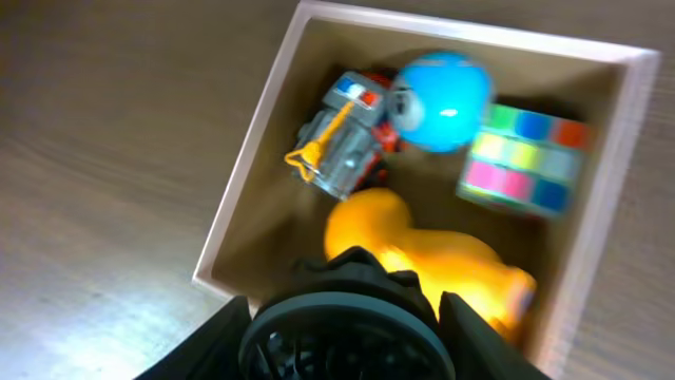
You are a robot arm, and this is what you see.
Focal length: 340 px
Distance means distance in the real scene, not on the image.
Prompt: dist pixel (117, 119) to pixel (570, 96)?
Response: I'd say 42.9 centimetres.

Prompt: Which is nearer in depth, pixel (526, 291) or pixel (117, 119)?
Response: Looks like pixel (526, 291).

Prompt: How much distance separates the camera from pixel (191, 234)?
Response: I'd say 33.0 centimetres.

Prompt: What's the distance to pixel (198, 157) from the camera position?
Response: About 34.4 centimetres from the camera.

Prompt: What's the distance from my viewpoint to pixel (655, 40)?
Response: 24.7 centimetres, roughly.

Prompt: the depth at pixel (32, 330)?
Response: Roughly 36.5 centimetres.

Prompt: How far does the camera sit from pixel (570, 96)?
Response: Maybe 20.4 centimetres.

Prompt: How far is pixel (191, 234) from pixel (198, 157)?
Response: Estimated: 7.7 centimetres.

